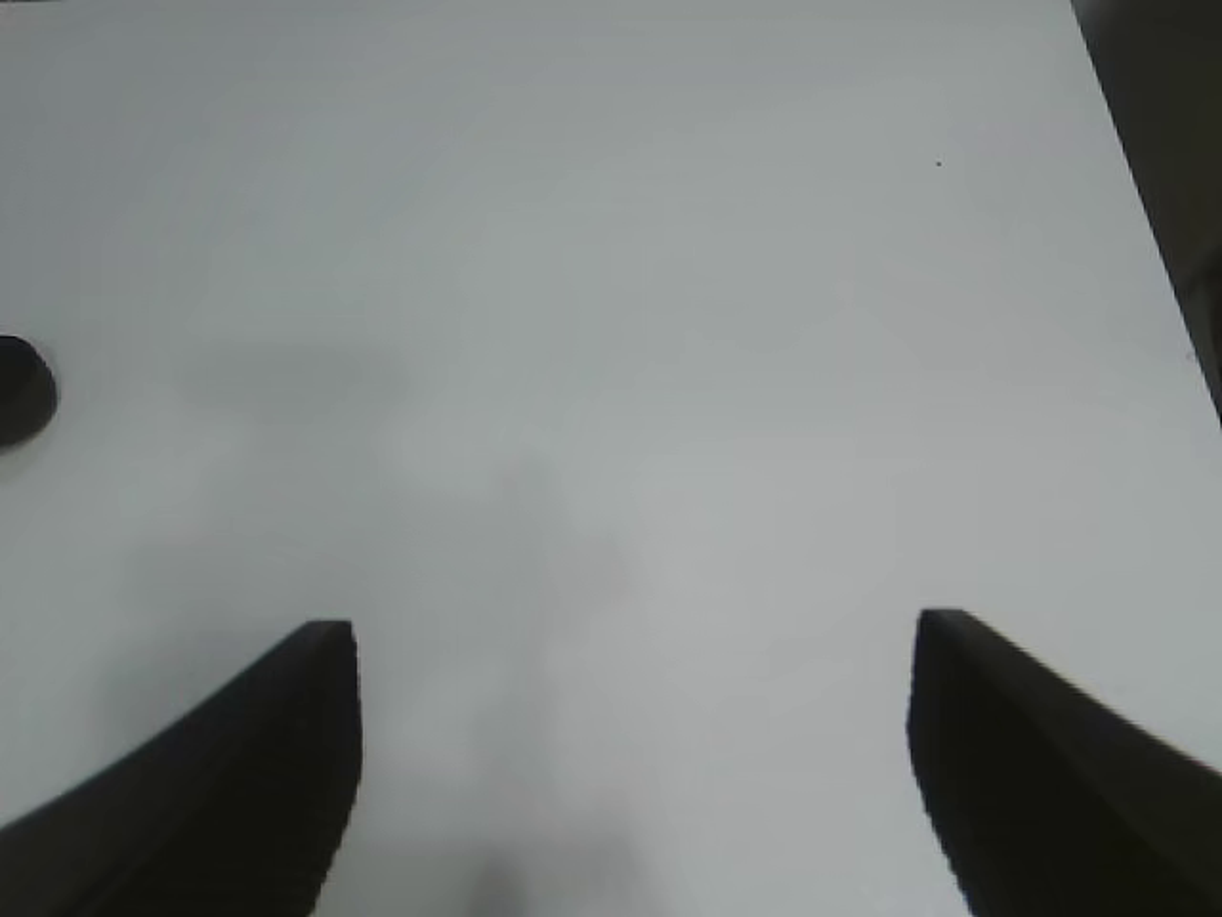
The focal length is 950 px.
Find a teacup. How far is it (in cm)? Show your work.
Position in the image: (23, 392)
Edges: (29, 342), (29, 440)
Size in the image = 440 - 342 = 98 px
Actual size ≈ 3.9 cm
Depth = focal length * actual size / size in the image = 950 * 3.9 / 98 = 37.8 cm
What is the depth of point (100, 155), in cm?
46.6
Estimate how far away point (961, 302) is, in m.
0.42
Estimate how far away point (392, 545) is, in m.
0.36
